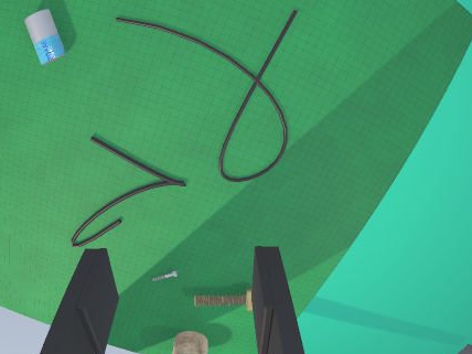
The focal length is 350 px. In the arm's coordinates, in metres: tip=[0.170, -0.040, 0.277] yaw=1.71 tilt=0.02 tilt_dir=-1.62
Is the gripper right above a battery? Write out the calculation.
Battery: at (44, 36)
Spot straight below the gripper: (209, 95)
Error right in the image ≈ -0.149 m
Error up in the image ≈ 0.073 m
Image right, in the arm's axes = (cos(yaw), sin(yaw)) = (cos(1.71), sin(1.71)) = (-0.139, 0.990)
Image up, in the arm's axes = (-sin(yaw), cos(yaw)) = (-0.990, -0.139)
Move = error right × image right + error up × image up = -0.149 × (-0.139, 0.990) + 0.073 × (-0.990, -0.139) = (-0.052, -0.158) m
Goal = tip + move = (0.170, -0.040) + (-0.052, -0.158) = (0.118, -0.198) m
Length of the move = √((-0.052)² + (-0.158)²) = 0.166 m
Lined up (within 0.02 m)? 0.166 ≥ 0.02, so no
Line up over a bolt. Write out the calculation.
Bolt: at (165, 276)
Spot straight below the gripper: (209, 95)
Error right in the image ≈ -0.060 m
Error up in the image ≈ -0.220 m
Image right, in the arm's axes = (cos(yaw), sin(yaw)) = (cos(1.71), sin(1.71)) = (-0.139, 0.990)
Image up, in the arm's axes = (-sin(yaw), cos(yaw)) = (-0.990, -0.139)
Move = error right × image right + error up × image up = -0.060 × (-0.139, 0.990) + (-0.220) × (-0.990, -0.139) = (0.226, -0.029) m
Goal = tip + move = (0.170, -0.040) + (0.226, -0.029) = (0.396, -0.069) m
Length of the move = √(0.226² + (-0.029)²) = 0.228 m
Lined up to begin with (within 0.02 m)? 0.228 ≥ 0.02, so no
